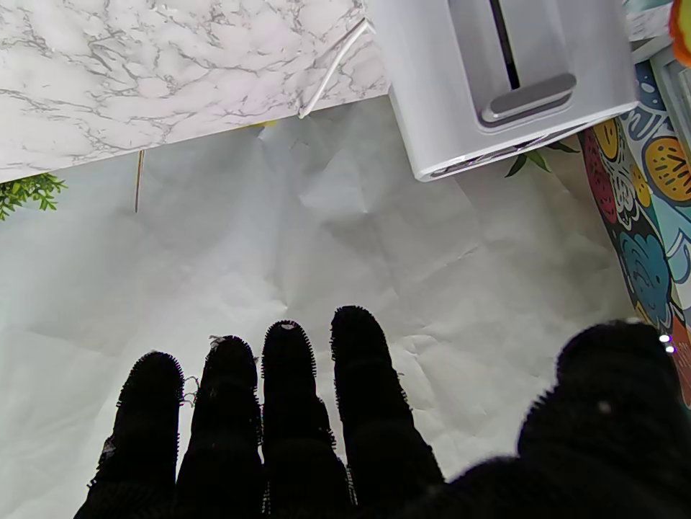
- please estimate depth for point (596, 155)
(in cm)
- Estimated at 115.2 cm.
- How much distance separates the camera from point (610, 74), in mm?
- Somewhere near 235 mm.
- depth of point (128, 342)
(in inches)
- Roughly 27.7 in from the viewpoint.
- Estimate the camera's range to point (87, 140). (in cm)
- Point (87, 140) sits about 44.3 cm away.
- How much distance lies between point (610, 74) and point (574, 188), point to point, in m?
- Around 0.991 m.
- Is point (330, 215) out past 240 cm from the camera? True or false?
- False.
